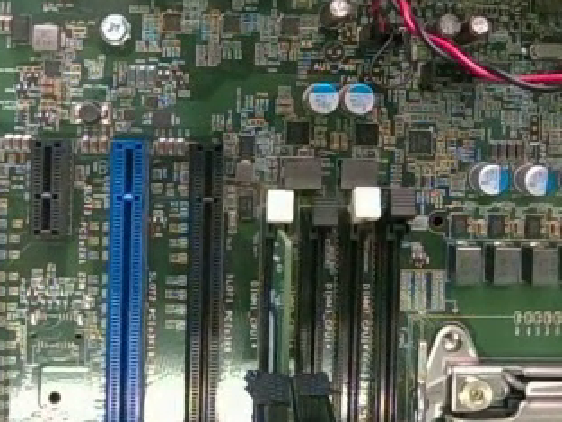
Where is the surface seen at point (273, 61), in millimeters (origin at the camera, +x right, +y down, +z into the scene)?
(-2, -41, 190)

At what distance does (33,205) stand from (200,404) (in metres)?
0.070

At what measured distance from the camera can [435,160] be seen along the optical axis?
0.196 m

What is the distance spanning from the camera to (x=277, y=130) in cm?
19.2

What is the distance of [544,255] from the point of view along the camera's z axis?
0.644 ft

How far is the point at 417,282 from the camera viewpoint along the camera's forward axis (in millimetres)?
199

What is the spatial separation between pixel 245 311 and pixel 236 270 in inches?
0.45

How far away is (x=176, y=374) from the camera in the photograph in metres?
0.197

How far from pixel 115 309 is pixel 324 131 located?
7.3cm

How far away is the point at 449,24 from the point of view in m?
0.182

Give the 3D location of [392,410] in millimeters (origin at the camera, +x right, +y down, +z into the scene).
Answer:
(30, 54, 200)

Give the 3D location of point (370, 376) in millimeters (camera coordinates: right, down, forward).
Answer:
(24, 45, 199)

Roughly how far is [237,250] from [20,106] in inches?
2.77

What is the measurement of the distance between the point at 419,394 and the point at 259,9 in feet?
0.370

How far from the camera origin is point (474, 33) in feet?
0.595

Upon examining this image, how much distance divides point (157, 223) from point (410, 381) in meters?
0.082

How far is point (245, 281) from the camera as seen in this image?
0.641ft

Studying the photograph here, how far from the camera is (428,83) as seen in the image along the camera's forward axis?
19.4 cm
